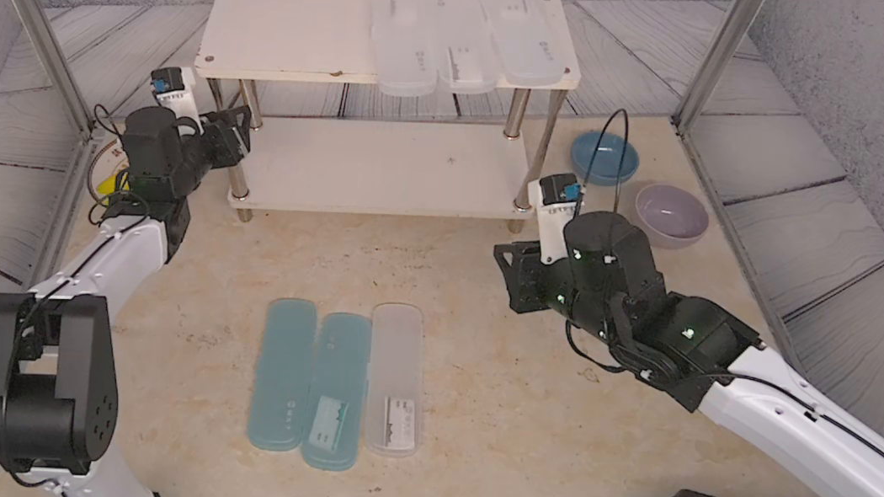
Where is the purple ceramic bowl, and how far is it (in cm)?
(668, 216), 105.3 cm
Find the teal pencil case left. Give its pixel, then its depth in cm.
(281, 386), 89.0 cm
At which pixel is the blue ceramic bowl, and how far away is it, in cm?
(600, 157), 115.7 cm
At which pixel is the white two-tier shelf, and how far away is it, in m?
(307, 116), 1.275 m
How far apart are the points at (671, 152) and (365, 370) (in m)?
0.719
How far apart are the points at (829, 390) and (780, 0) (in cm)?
59.1
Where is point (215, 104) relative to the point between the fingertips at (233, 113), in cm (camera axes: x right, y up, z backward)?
-1.8, 1.0, 3.5
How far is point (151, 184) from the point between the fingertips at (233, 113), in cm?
22.4
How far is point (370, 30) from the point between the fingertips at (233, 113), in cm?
23.0
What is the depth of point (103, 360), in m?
0.495
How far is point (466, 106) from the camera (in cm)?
125.5
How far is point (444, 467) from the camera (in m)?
0.829
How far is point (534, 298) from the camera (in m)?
0.673
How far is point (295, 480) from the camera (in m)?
0.822
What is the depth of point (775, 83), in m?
1.013
